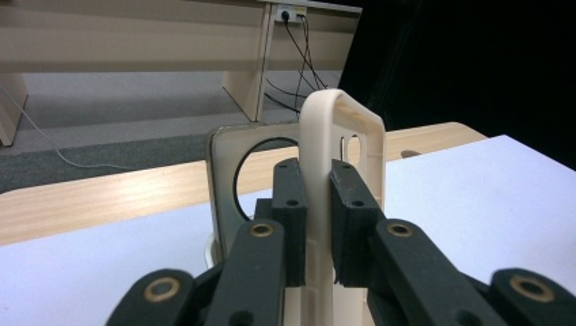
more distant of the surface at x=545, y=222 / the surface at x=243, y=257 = the surface at x=545, y=222
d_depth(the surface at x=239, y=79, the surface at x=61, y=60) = 0.60 m
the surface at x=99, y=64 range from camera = 1.29 m
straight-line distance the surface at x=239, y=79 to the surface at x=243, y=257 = 1.87 m
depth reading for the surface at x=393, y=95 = 1.41 m
